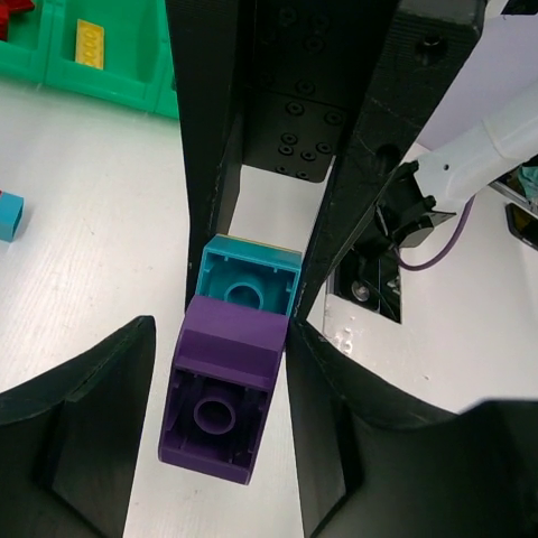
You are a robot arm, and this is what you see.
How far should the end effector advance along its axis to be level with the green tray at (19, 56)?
363 millimeters.
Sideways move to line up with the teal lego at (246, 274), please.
Right 10 millimeters.
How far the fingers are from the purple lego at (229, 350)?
23 millimeters.
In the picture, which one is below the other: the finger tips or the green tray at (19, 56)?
The finger tips.
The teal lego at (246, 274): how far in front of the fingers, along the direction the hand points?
8 millimeters.
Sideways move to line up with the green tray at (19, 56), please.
Left 211 millimeters.
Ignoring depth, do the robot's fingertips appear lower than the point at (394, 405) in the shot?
No.
